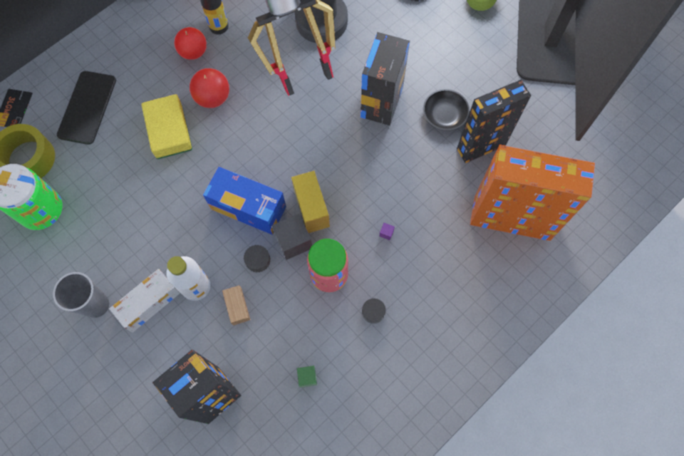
Need depth of the cube at pixel <306, 376> from the camera. A rough figure will do. Answer in a sentence.
The cube at pixel <306, 376> sits about 1.1 meters away.
distance from camera to the box at pixel <144, 301>? A rough figure will do. Answer in a sentence.
It's 1.1 meters away.
Work out how far pixel <680, 313> is from the camera's viewpoint. A rough figure will do. Answer in a sentence.
Its depth is about 1.9 meters.
